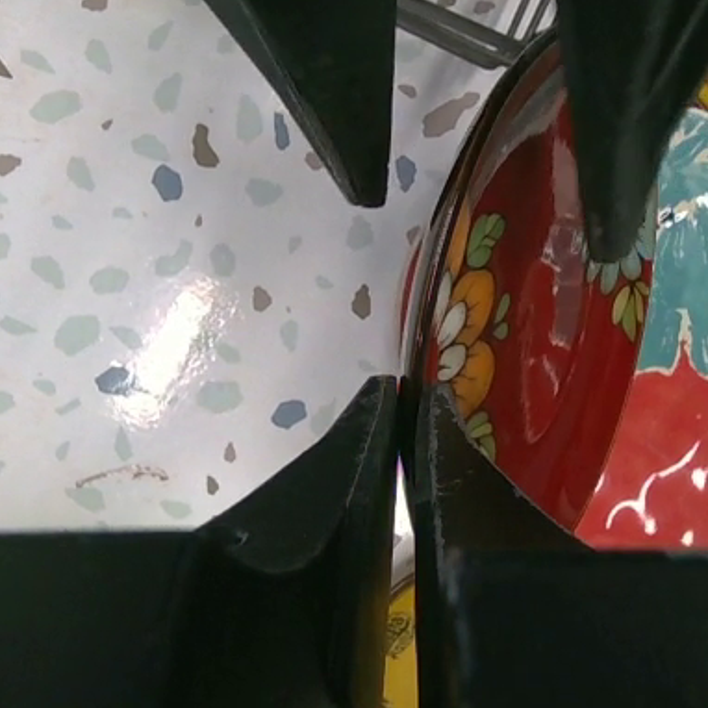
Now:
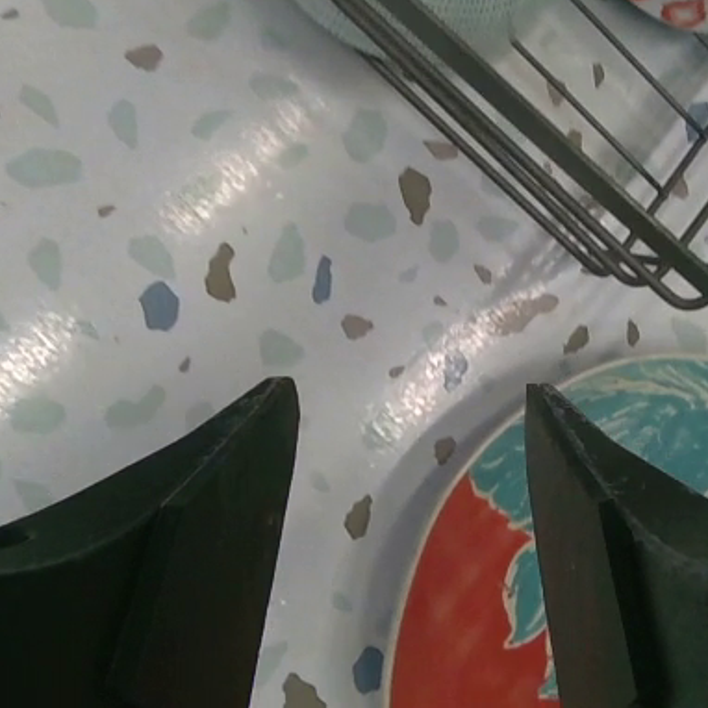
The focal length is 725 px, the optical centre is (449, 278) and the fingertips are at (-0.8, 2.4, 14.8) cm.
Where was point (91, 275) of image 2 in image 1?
[113, 173]
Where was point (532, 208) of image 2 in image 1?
[430, 37]
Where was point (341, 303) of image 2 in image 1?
[300, 144]
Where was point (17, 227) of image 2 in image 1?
[52, 153]
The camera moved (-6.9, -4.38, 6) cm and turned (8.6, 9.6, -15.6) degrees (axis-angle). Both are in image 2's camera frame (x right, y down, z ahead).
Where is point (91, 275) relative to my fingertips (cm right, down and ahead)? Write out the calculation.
In image 1: (113, 173)
Lens distortion: small
Corrected for the turn = (113, 173) rotated by (-8.6, -9.6, 15.6) degrees = (-8, 167)
Parallax in y = 167 - 275 = -108 px
Pixels from centre = 167 - 278 = -111 px
Depth = (focal length · move down - pixels from centre · move ahead) / parallax = (725 · (-4.38) - (-111) · 6) / (-108) = (-3175.5 - (-666)) / (-108) = -2509.5 / (-108) = 23.2 cm
Right of the camera = (x - centre x) · depth / focal length = (91 - 449) · 23.2 / 725 = -11.5 cm
Down from the camera = (y - centre y) · depth / focal length = (275 - 278) · 23.2 / 725 = -0.1 cm
From the fingertips = (right, down, depth) - fingertips = (-11.5, -0.1, 23.2) - (-0.8, 2.4, 14.8) = (-10.7, -2.5, 8.4) cm
Between the fingers? no
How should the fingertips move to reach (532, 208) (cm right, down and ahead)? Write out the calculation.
In image 1: (430, 37)
Lens distortion: small
Corrected for the turn = (430, 37) rotated by (-8.6, -9.6, 15.6) degrees = (361, 137)
Parallax in x = 361 - 532 = -171 px
Pixels from centre = 361 - 449 = -88 px
Depth = (focal length · move right - pixels from centre · move ahead) / parallax = (725 · (-6.9) - (-88) · 6) / (-171) = (-5002.5 - (-528)) / (-171) = -4474.5 / (-171) = 26.2 cm
Right of the camera = (x - centre x) · depth / focal length = (532 - 449) · 26.2 / 725 = 3.0 cm
Down from the camera = (y - centre y) · depth / focal length = (208 - 278) · 26.2 / 725 = -2.5 cm
From the fingertips = (right, down, depth) - fingertips = (3.0, -2.5, 26.2) - (-0.8, 2.4, 14.8) = (3.8, -4.9, 11.4) cm
Between the fingers? no
